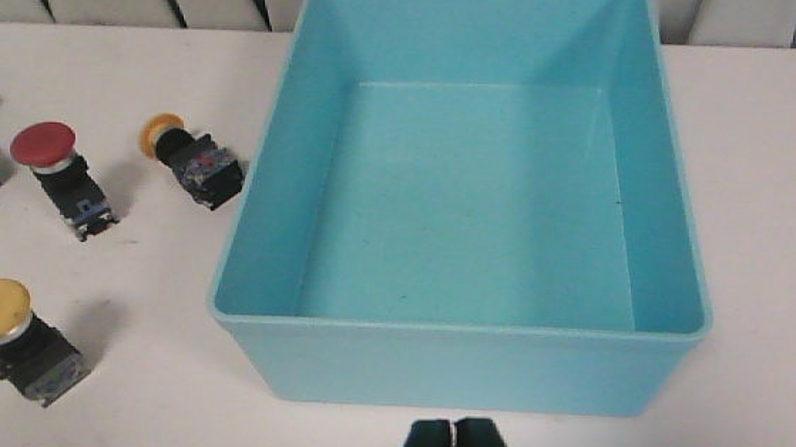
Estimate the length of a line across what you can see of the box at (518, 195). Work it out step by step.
Physical span ≈ 23.6 cm
Edge pixels: (245, 195), (687, 195)
Span in pixels = 687 - 245 = 442 px
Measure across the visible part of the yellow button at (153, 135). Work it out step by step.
Physical span ≈ 3.4 cm
Edge pixels: (141, 150), (173, 114)
Span in pixels = sqrt((173 - 141)^2 + (150 - 114)^2) = 48 px
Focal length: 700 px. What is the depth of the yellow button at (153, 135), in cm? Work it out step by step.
Depth = focal length * physical span / span in pixels = 700 * 3.4 / 48 = 49.6 cm
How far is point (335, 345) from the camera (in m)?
0.347
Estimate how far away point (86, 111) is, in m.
0.555
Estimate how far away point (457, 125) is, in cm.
54.5
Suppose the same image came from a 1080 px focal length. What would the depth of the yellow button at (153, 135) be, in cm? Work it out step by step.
Depth = focal length * physical span / span in pixels = 1080 * 3.4 / 48 = 76.5 cm
